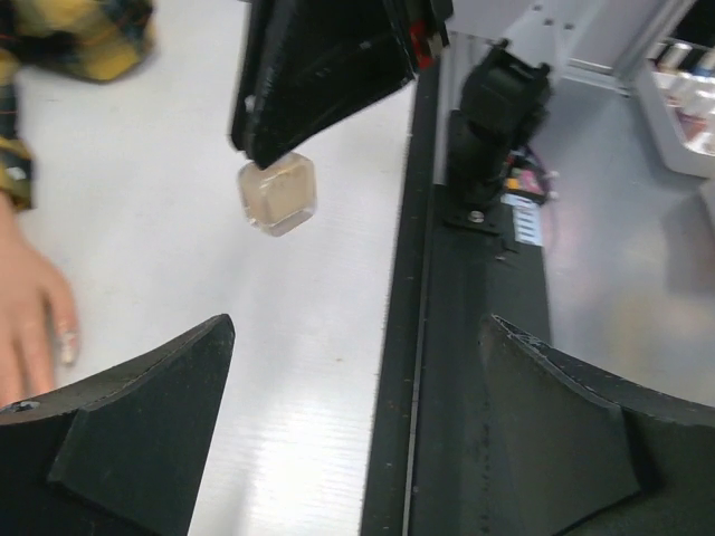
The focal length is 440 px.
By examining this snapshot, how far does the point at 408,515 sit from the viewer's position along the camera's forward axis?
1.099ft

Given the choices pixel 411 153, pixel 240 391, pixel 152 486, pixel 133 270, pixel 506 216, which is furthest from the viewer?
pixel 411 153

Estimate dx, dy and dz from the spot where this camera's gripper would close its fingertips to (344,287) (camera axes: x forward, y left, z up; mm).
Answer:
(279, 14, 5)

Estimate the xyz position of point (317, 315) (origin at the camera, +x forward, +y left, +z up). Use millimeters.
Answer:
(408, 39, -38)

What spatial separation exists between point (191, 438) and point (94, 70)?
546mm

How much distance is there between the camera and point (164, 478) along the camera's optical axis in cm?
9.9

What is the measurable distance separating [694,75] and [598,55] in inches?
5.51

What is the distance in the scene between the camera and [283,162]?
0.197 meters

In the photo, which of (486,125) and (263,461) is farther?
(486,125)

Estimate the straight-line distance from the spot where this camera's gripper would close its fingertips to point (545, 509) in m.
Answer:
0.077

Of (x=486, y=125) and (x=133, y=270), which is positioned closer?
(x=133, y=270)

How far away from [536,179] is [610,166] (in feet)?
0.419

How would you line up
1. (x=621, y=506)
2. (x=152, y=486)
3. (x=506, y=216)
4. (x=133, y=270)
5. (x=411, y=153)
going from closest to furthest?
1. (x=621, y=506)
2. (x=152, y=486)
3. (x=133, y=270)
4. (x=506, y=216)
5. (x=411, y=153)

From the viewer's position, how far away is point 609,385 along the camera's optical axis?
8.9 cm

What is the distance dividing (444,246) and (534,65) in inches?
7.46

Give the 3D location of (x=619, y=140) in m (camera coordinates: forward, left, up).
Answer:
(0.621, -0.372, 0.193)

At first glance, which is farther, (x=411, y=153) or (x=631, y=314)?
(x=411, y=153)

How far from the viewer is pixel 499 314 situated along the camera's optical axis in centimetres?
43.4

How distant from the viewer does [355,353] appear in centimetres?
39.5

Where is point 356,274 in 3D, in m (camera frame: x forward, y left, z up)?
(0.439, 0.003, 0.001)

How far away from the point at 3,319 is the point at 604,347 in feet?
1.745

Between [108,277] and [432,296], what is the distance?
0.994ft

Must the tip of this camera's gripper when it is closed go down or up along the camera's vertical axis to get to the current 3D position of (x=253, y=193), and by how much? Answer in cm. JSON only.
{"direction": "up", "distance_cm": 5.3}

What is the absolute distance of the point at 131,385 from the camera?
0.087 metres

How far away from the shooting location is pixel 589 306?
1.518 ft

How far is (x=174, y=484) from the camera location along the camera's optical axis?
0.344 feet

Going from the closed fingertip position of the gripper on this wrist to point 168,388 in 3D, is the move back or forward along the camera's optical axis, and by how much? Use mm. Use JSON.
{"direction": "back", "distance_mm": 49}
